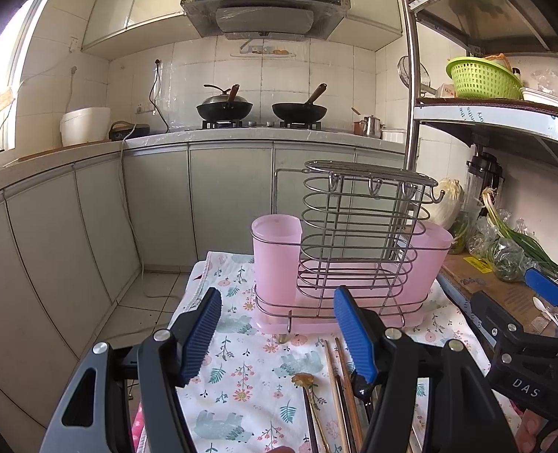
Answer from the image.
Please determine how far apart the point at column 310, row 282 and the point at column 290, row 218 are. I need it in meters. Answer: That's roughly 0.132 m.
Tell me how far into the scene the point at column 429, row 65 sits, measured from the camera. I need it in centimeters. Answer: Roughly 77.0 cm.
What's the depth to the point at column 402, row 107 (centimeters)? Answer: Somewhere near 111.2 cm.
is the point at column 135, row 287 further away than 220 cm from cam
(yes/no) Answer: No
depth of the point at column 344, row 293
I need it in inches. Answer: Estimated at 4.3 in.
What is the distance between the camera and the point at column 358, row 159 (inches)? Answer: Its depth is about 40.9 in.
